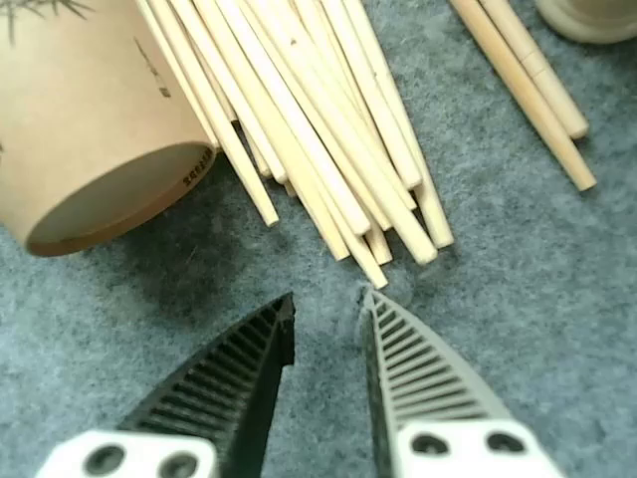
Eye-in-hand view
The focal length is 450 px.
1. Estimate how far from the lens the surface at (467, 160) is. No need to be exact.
~128 millimetres.
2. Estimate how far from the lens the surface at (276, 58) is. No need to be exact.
~131 millimetres.
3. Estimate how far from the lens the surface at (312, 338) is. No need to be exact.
~132 millimetres.
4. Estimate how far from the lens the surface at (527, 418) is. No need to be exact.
~123 millimetres.
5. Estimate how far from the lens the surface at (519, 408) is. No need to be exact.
~124 millimetres.
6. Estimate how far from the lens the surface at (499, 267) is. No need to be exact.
~126 millimetres.
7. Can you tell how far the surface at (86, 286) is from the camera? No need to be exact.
~145 millimetres.
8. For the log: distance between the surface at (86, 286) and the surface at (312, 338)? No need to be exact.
~75 millimetres.
